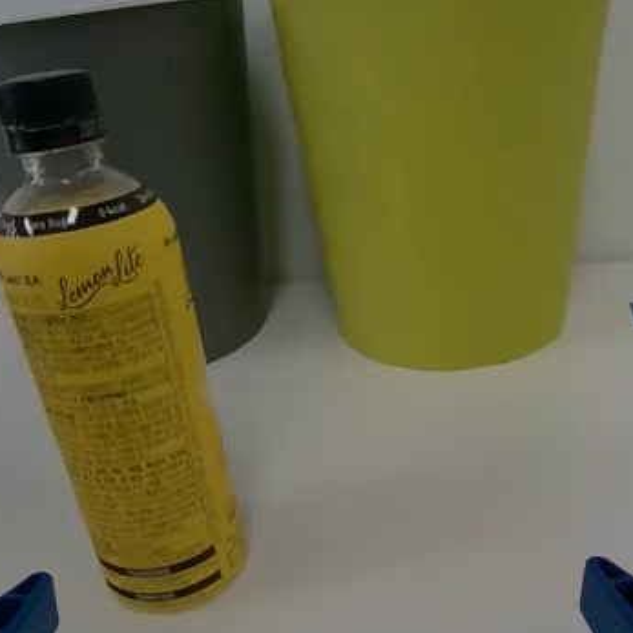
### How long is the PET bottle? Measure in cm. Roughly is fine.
Roughly 20 centimeters

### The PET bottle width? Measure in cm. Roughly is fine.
Roughly 6 centimeters

